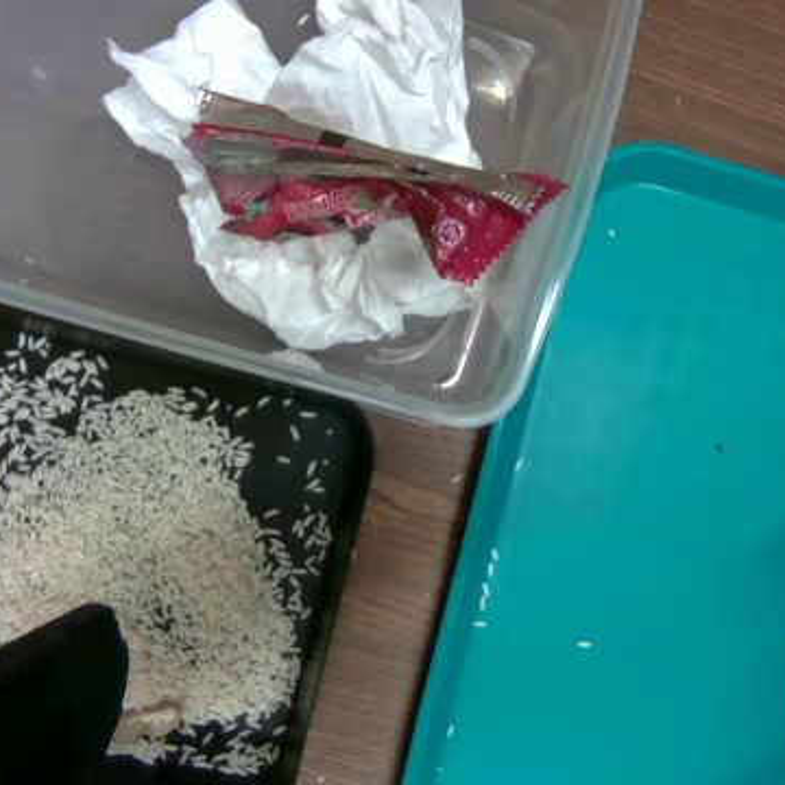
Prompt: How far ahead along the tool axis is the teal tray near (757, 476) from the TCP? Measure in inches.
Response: 8.3 in

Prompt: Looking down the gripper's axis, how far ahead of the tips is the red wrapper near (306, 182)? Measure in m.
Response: 0.189 m

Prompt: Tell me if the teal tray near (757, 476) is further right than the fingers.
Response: yes

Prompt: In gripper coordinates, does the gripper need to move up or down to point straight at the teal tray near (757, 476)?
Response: down

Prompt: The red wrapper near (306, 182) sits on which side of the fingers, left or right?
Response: left

